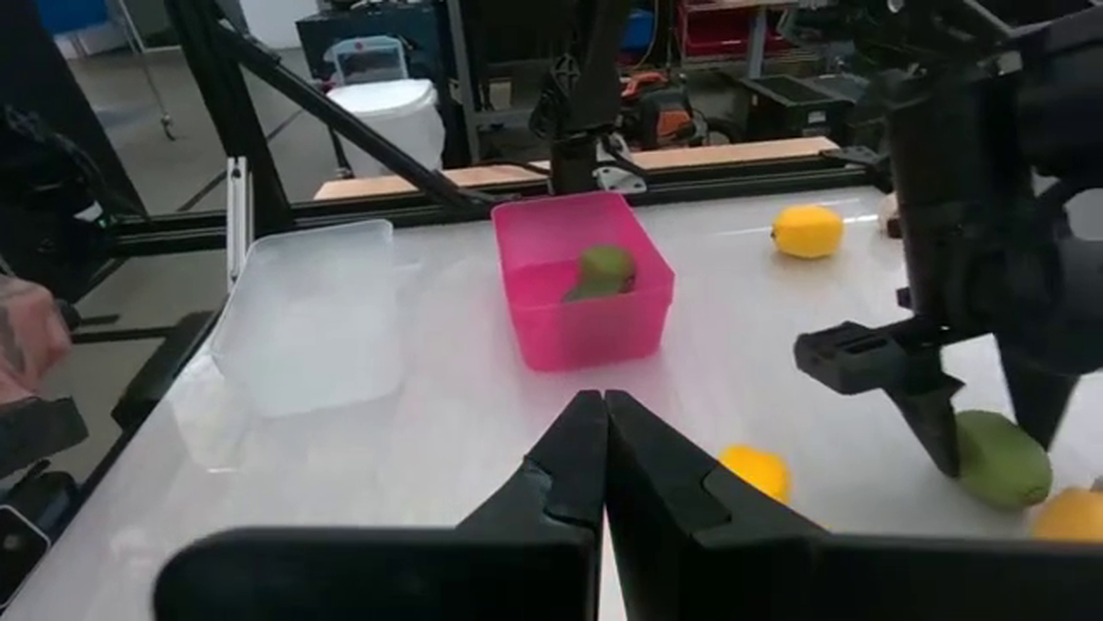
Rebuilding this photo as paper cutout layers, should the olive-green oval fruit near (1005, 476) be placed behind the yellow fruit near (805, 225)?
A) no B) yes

A) no

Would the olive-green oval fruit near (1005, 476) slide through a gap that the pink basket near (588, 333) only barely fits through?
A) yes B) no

A) yes

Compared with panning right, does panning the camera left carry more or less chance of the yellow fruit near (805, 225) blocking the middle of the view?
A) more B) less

B) less

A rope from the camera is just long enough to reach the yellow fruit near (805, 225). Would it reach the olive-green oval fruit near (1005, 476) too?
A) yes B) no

A) yes

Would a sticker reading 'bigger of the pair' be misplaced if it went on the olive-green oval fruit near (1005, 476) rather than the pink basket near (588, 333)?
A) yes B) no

A) yes

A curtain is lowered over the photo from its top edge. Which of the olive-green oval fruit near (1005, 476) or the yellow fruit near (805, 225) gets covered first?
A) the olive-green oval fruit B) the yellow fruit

B) the yellow fruit

